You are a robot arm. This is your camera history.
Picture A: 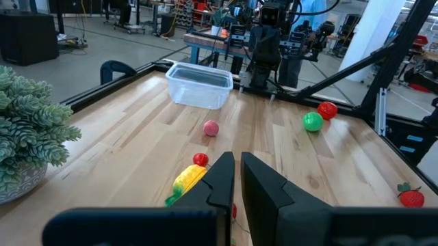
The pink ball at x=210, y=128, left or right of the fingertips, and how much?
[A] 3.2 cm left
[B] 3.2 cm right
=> A
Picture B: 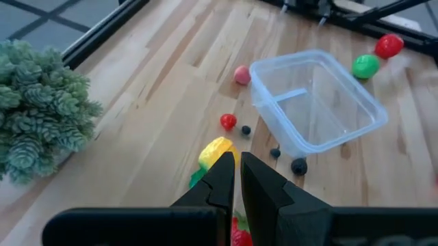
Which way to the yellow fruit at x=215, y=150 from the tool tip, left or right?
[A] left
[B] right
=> A
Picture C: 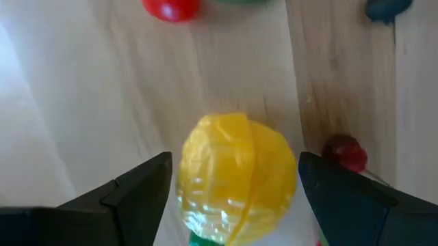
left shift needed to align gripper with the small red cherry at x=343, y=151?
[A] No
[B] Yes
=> A
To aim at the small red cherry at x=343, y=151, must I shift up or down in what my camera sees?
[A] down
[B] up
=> B
